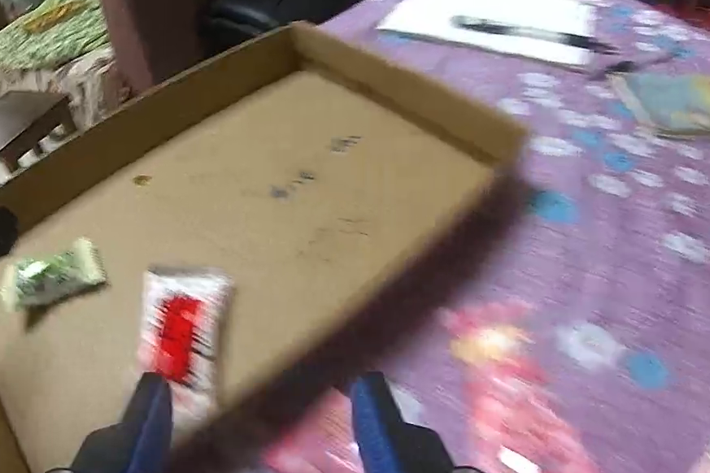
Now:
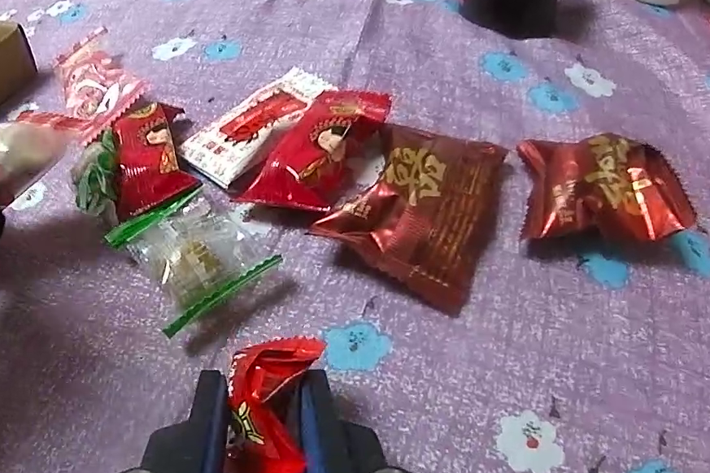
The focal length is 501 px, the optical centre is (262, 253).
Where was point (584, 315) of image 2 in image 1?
out of view
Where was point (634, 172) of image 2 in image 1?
out of view
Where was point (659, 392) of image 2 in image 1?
out of view
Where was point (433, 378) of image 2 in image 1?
out of view
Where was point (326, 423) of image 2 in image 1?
on the gripper
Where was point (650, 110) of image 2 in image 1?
out of view
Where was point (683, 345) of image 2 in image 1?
out of view
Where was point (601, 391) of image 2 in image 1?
out of view
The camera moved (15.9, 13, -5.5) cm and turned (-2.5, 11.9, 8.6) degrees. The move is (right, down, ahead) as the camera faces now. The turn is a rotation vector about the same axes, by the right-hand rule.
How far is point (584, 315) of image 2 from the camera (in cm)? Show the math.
Same point in image 1: out of view, so can't triangulate
Depth by eye ≈ 13.4 cm
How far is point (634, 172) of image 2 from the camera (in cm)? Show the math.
Same point in image 1: out of view, so can't triangulate
Depth by eye ≈ 14.1 cm
